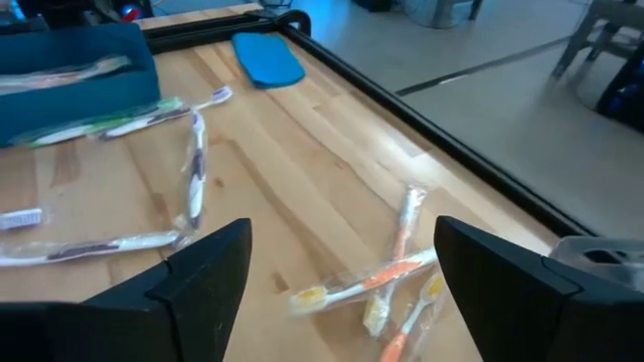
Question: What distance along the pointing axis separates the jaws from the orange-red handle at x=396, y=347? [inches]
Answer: 3.8 inches or so.

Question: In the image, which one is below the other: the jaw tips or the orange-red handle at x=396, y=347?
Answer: The orange-red handle at x=396, y=347 appears below the jaw tips in the image.

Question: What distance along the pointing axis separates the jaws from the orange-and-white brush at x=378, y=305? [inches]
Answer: 4.8 inches or so.

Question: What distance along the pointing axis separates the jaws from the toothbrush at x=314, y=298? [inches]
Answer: 4.4 inches or so.

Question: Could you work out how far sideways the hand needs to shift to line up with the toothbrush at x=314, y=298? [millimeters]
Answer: About 15 millimeters left, I think.

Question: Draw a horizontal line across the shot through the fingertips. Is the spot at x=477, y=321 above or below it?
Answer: The spot at x=477, y=321 appears below the fingertips in the shot.

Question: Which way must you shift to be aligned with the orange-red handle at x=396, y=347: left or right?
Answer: Right, I think.

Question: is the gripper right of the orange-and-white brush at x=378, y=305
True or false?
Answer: false

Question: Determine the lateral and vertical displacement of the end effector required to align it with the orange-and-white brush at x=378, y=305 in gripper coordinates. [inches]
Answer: Move the gripper 1.5 inches right and 5.5 inches down.

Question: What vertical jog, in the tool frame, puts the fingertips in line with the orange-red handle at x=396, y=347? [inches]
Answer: The up/down offset of the orange-red handle at x=396, y=347 from the tool axis, in the tool frame, is 6.2 inches down.

